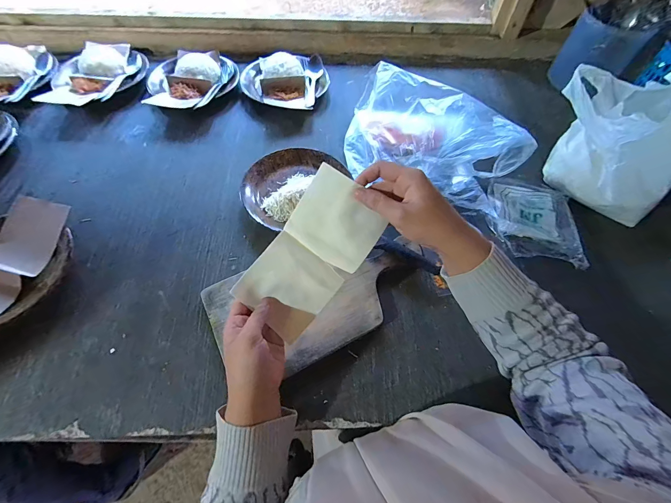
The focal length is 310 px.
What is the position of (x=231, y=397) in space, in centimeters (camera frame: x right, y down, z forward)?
(-10.8, 15.0, 32.2)

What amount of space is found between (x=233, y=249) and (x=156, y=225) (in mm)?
140

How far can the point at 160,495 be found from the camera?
1.081 m

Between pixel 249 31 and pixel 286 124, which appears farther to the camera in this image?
pixel 249 31

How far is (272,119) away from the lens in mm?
642

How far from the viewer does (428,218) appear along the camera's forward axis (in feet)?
0.977

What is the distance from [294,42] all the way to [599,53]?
0.663 m

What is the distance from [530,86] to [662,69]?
24.5 centimetres

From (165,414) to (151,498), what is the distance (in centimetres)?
106.3

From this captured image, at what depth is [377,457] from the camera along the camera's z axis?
11.21 inches

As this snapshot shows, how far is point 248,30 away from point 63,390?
77.0 cm

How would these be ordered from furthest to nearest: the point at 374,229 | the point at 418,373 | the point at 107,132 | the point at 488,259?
1. the point at 107,132
2. the point at 418,373
3. the point at 374,229
4. the point at 488,259

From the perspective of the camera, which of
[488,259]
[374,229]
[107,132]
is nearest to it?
[488,259]

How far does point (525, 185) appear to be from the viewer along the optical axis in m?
0.561

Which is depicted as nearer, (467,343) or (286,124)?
(467,343)

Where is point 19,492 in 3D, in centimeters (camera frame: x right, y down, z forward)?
(-77.4, 59.0, 76.3)

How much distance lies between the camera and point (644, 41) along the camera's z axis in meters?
0.623

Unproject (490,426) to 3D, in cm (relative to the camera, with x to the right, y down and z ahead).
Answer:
(13.7, 15.5, 27.5)

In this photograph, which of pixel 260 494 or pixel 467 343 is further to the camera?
pixel 467 343

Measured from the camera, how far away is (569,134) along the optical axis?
0.547 meters

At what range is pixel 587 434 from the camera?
25.7 centimetres

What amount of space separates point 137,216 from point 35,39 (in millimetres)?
597

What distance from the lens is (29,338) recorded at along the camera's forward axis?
398 mm
